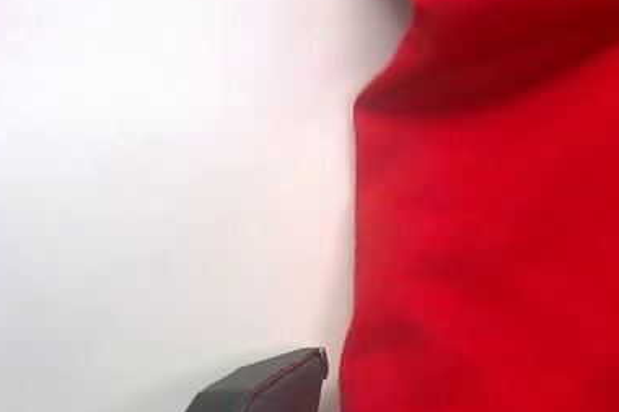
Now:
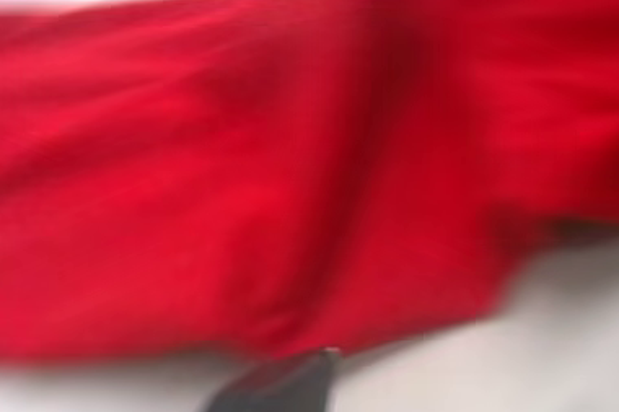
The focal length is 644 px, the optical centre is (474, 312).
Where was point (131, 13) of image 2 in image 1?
out of view
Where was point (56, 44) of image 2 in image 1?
out of view
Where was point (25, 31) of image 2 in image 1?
out of view
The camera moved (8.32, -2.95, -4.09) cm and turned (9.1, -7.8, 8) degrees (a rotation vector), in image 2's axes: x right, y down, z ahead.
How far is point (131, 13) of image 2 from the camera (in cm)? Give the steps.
Match in image 1: out of view, so can't triangulate
Depth by eye: about 23.9 cm
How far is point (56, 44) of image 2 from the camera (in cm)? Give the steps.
Match in image 1: out of view, so can't triangulate
Depth by eye: about 23.1 cm
